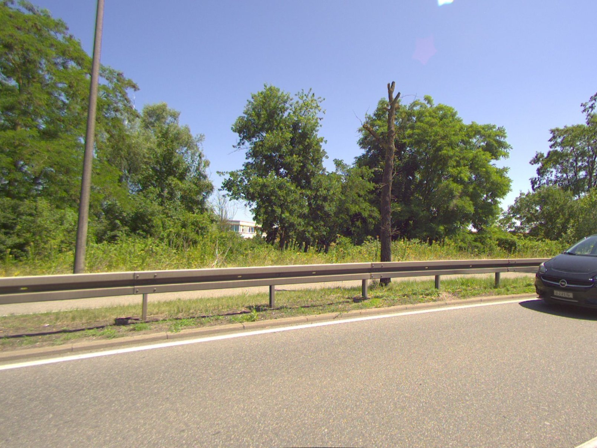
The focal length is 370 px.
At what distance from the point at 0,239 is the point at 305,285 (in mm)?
12154

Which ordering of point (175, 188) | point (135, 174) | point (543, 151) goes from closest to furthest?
1. point (135, 174)
2. point (175, 188)
3. point (543, 151)

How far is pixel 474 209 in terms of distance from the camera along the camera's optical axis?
24088mm

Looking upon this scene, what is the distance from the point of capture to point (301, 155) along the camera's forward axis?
21.4 m

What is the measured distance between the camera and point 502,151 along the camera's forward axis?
26504 millimetres

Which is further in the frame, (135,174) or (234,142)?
(234,142)

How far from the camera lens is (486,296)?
745cm

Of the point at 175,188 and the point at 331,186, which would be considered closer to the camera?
the point at 331,186

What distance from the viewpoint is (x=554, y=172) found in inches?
1542

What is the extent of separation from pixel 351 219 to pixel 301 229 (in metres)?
7.61

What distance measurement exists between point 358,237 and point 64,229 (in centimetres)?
1594

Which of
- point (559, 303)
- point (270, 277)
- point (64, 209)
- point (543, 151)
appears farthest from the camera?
point (543, 151)

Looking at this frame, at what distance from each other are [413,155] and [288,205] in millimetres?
11502

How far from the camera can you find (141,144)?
24.3 meters

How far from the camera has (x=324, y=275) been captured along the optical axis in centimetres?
645

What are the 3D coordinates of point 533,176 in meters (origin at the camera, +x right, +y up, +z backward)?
(25.92, 5.06, -38.77)

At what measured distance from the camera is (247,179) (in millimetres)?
19644

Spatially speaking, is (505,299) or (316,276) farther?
(505,299)

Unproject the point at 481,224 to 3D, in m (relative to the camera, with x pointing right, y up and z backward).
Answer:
(11.65, -0.04, -22.58)

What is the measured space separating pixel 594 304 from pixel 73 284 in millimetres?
9009

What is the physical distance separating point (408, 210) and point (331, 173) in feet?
19.1

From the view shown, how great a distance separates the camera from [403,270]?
23.7 feet

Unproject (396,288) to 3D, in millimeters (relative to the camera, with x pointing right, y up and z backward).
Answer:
(2133, -1358, -7869)
